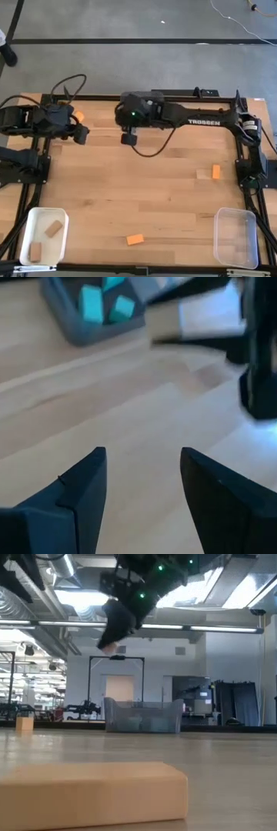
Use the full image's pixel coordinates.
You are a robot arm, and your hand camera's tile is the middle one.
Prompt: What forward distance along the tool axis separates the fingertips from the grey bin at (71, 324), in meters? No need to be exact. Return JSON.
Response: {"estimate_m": 0.28}

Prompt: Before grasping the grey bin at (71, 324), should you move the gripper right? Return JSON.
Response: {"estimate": false}

